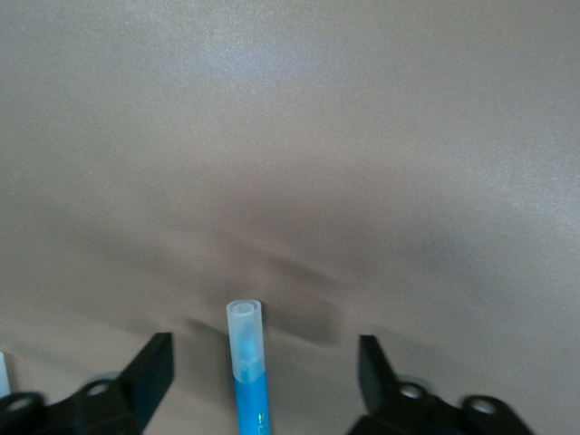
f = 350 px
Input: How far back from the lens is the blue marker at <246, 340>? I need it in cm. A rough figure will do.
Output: 16 cm.
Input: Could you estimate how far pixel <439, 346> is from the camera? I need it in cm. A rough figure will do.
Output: 16 cm.
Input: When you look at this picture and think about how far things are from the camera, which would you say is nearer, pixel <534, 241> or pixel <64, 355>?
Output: Pixel <534, 241>.
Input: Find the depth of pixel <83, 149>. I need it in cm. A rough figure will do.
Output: 15 cm.
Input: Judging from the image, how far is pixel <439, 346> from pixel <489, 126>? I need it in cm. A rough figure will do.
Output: 10 cm.
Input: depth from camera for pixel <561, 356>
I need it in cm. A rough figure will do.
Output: 16 cm.
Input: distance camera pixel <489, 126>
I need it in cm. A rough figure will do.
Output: 14 cm.
